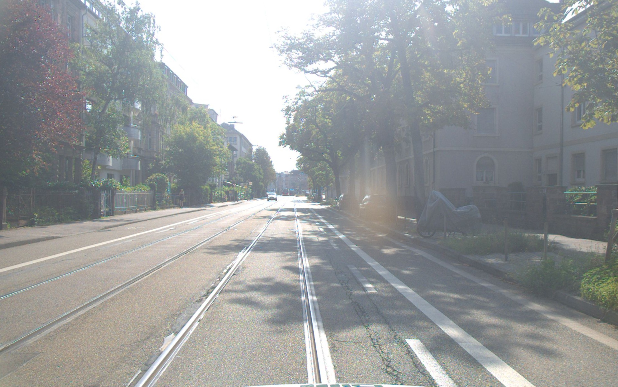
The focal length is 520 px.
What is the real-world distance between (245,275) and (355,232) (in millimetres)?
11758

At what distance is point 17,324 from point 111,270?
4.07m

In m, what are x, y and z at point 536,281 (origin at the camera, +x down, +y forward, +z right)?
(1.40, 8.42, 3.60)

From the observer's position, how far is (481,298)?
26.1 ft

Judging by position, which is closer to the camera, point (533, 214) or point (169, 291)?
point (169, 291)

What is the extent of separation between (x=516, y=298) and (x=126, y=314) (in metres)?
5.71

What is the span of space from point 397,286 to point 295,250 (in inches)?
219

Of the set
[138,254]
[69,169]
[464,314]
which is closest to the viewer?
[464,314]

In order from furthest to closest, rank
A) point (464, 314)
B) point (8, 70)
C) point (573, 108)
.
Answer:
point (8, 70) > point (573, 108) > point (464, 314)

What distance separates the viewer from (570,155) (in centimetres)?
2865

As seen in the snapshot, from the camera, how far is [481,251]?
12561mm

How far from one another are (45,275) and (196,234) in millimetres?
9212

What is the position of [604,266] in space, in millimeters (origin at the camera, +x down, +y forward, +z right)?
(1070, 7684, 4294)

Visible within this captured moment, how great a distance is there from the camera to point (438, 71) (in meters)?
21.7

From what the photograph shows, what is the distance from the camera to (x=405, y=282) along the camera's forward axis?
9.14 meters

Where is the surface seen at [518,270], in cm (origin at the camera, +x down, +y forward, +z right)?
(144, 980, 385)

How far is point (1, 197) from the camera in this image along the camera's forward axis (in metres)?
19.2

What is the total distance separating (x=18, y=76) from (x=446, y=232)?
48.3ft

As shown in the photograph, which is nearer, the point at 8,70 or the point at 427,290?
the point at 427,290

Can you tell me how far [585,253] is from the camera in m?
8.76

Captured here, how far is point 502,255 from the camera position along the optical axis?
1207cm

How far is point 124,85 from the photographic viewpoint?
34.8m

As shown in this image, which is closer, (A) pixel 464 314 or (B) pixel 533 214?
(A) pixel 464 314
